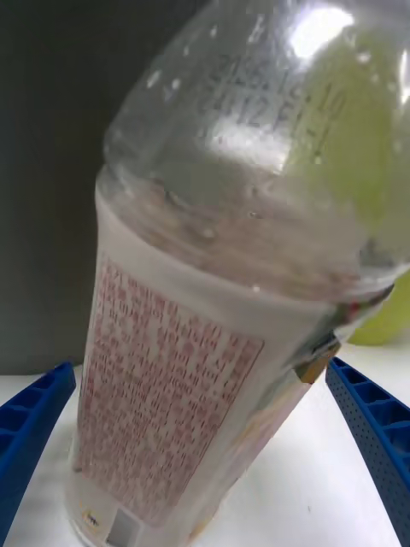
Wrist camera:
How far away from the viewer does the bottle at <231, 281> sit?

About 5 cm

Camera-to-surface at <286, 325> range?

About 6 cm

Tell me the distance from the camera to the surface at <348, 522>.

About 16 cm

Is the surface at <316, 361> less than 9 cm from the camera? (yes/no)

Yes

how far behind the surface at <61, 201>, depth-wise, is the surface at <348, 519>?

About 5 cm

